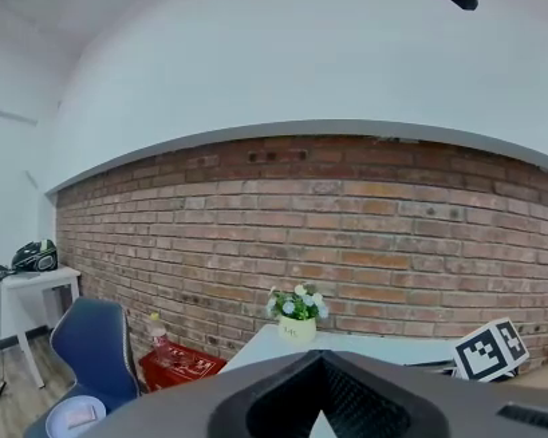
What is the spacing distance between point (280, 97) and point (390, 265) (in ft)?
2.082

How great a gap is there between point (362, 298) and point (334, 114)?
1.886ft

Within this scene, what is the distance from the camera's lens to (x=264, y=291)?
0.715 m

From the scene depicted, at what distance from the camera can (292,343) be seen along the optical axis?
54.9 cm

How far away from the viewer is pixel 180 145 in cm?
81.2

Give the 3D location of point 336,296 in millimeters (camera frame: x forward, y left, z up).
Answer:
(619, -207, -260)

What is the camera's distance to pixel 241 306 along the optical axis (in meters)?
0.746

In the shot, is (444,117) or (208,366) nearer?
(444,117)

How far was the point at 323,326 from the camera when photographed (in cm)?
62.5

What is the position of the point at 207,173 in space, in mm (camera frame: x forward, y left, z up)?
(849, 277, 190)

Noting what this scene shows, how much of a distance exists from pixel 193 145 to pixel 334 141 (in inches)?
21.54

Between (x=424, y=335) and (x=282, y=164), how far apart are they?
0.792 metres

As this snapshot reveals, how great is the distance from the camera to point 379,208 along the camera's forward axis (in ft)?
1.951

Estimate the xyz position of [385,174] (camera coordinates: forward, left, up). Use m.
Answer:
(0.597, -0.353, 0.155)

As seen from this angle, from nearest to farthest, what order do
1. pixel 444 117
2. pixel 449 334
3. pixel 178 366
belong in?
pixel 444 117 → pixel 449 334 → pixel 178 366

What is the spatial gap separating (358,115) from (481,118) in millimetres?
370

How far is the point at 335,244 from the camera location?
2.090ft

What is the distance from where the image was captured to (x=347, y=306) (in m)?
0.602

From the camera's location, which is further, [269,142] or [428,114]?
[269,142]

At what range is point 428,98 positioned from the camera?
0.440m

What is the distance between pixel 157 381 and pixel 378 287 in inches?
37.28

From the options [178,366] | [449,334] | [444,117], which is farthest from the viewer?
[178,366]

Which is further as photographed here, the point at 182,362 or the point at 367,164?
the point at 182,362
